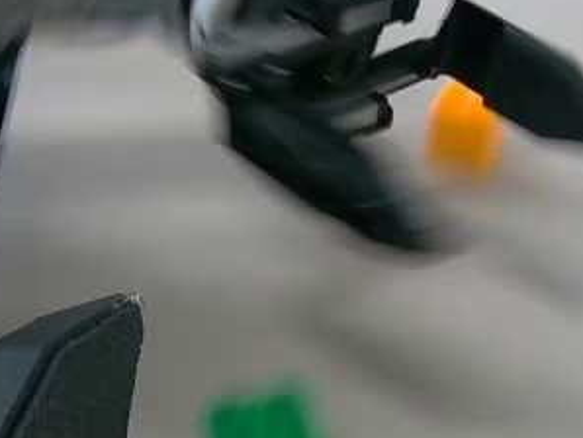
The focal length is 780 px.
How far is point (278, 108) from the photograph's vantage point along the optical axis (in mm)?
235

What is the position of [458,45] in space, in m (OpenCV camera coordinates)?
(0.061, -0.062, 0.278)

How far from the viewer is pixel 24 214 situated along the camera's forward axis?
1.152ft

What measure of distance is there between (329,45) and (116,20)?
0.096m

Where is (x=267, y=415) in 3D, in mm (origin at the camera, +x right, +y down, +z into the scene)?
(-6, 51, 199)

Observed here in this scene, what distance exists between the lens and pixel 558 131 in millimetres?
254

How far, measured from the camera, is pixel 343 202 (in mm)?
209

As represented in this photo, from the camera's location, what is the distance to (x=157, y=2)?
0.924 feet

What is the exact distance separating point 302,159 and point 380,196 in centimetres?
2.7

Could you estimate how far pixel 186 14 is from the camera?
26.6 cm

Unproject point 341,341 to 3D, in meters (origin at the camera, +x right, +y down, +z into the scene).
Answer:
(0.018, 0.044, 0.277)

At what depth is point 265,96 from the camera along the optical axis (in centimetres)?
24.0

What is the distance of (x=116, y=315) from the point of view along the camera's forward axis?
0.315ft

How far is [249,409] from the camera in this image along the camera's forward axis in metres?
0.201
